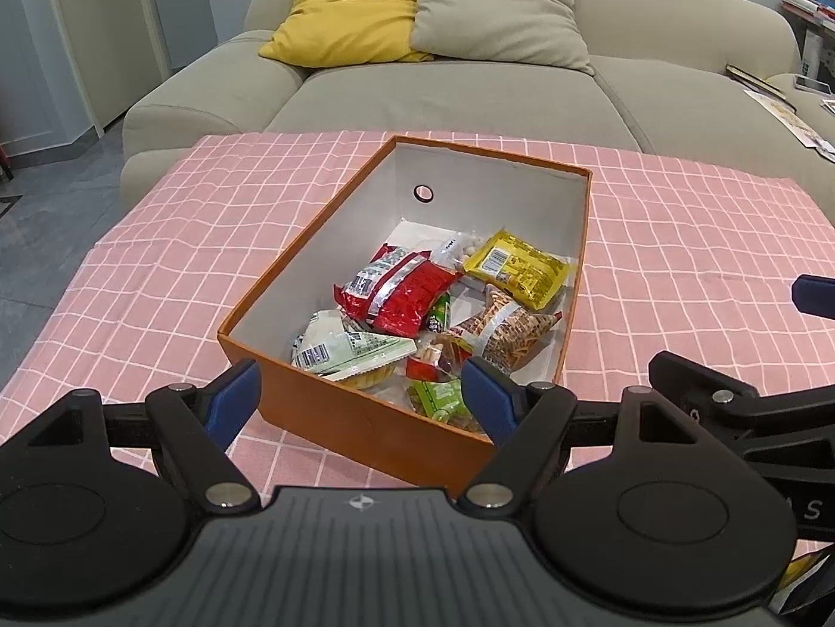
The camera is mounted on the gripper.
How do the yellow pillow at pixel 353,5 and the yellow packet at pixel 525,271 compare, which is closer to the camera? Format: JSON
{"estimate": "yellow packet"}
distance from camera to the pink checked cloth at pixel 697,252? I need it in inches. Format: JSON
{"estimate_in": 16}
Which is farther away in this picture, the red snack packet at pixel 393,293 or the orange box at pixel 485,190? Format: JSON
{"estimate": "orange box"}
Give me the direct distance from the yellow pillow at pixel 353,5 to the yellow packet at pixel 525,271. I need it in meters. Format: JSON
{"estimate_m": 0.88}
